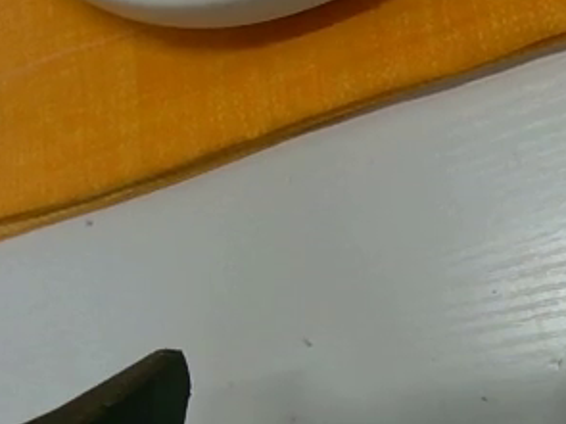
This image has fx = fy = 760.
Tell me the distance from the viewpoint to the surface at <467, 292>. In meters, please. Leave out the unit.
0.178

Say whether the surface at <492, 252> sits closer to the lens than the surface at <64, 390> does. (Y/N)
Y

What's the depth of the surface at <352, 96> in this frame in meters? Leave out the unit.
0.195

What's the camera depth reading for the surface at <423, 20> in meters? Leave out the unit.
0.190

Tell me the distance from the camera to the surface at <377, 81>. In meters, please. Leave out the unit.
0.192

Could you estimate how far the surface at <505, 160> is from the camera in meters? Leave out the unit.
0.180

